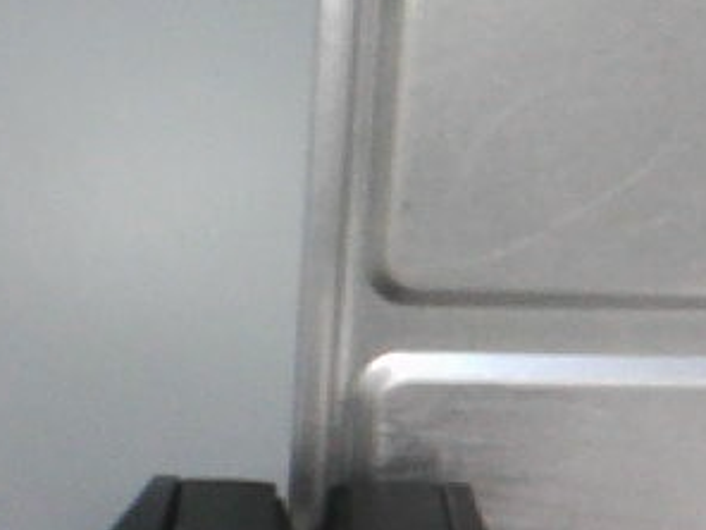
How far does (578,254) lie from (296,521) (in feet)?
0.136

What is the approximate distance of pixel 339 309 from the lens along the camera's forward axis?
0.419 ft

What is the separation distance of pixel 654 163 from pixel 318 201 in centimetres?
3.6

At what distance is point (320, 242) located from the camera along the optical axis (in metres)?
0.126

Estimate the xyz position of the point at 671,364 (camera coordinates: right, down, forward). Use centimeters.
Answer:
(3.5, 1.1, 13.3)

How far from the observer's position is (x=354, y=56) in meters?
0.122

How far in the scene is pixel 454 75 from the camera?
0.403ft

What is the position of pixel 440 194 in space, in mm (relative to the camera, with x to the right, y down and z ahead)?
(9, -7, 125)

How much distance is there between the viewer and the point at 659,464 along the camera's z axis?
0.135 m

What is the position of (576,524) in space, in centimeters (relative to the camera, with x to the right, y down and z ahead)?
(2.5, 2.9, 13.4)

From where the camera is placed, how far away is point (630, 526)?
136mm

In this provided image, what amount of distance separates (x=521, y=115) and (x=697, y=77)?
0.062 ft

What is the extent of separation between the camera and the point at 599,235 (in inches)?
5.04

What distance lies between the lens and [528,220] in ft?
0.416

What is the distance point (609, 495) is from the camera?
134mm

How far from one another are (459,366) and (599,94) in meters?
0.032

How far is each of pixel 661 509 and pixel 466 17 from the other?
0.060m

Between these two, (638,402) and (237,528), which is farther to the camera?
(638,402)
